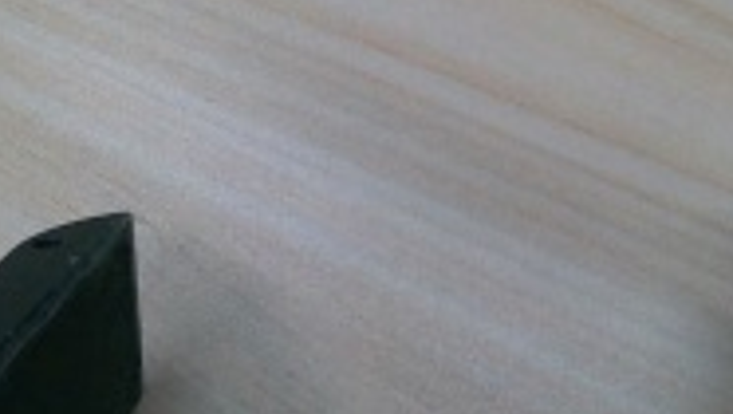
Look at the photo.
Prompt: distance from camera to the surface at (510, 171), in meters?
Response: about 0.119 m

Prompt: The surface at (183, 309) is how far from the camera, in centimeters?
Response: about 11.0 cm

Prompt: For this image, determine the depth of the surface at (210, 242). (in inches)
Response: about 4.5 in

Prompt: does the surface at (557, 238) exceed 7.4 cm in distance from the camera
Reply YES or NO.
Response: YES

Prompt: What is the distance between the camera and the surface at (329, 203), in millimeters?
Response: about 117 mm

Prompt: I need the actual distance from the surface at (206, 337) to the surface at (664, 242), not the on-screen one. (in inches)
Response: about 2.4 in

